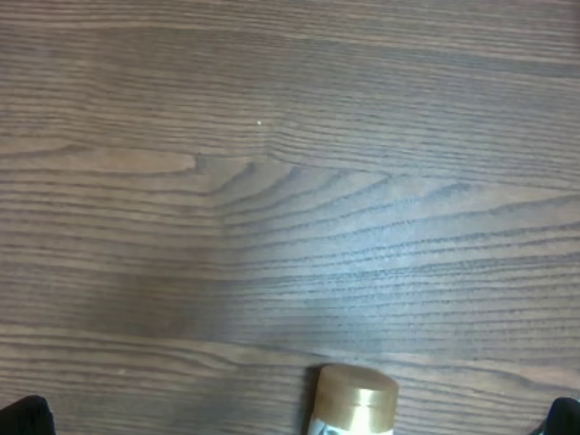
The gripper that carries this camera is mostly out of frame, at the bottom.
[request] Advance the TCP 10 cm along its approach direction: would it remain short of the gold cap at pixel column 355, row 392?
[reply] yes
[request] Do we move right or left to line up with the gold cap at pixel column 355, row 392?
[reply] right
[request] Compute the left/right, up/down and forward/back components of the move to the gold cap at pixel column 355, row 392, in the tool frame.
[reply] 3.6 cm to the right / 10.9 cm down / 13.0 cm forward
